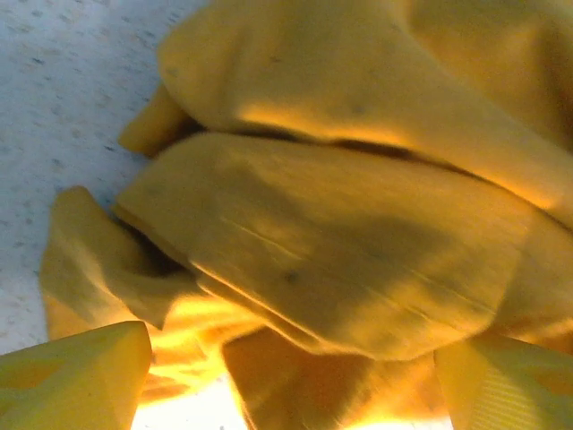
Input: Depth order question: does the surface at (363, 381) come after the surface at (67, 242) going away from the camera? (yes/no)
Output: no
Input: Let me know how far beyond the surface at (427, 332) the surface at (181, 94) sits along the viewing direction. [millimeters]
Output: 33
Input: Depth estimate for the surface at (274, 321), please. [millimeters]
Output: 78
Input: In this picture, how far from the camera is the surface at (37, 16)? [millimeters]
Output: 139
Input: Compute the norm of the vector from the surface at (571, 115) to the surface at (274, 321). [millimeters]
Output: 87
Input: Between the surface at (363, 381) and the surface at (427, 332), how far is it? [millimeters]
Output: 28
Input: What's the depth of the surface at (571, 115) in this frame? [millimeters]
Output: 84
